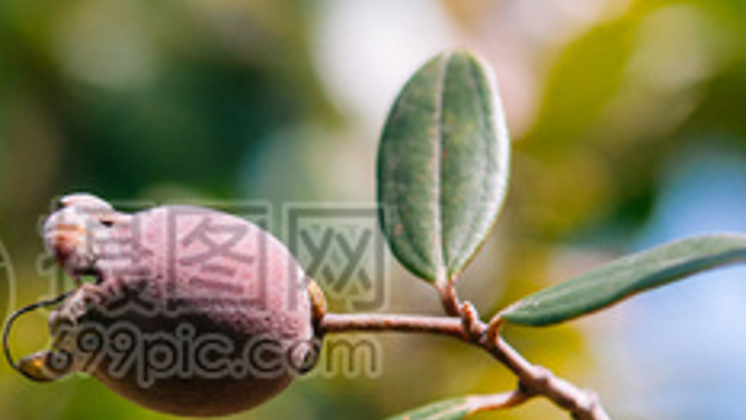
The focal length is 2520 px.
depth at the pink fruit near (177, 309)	6.5 inches
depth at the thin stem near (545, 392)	6.3 inches
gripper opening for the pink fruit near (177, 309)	0.5 inches
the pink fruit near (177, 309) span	0.7 inches
